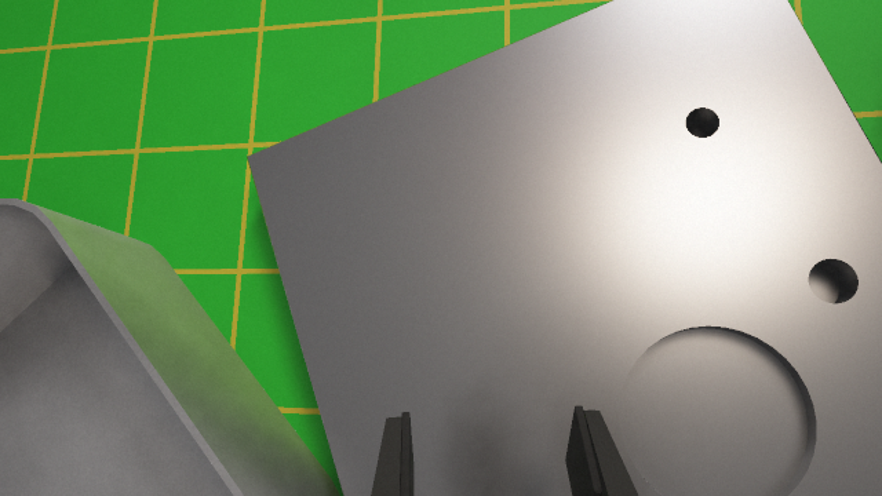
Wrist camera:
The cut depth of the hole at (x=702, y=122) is 1.3 centimeters.
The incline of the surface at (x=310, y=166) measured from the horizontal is 0 deg.
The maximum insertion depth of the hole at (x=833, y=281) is 1.2 centimeters.
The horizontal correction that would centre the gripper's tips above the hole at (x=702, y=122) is 9.3 centimeters.
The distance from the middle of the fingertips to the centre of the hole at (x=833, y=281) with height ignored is 8.6 centimeters.
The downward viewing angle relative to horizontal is 73 deg.
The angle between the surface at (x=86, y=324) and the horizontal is 0 deg.
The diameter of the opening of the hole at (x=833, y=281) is 1.1 centimeters.
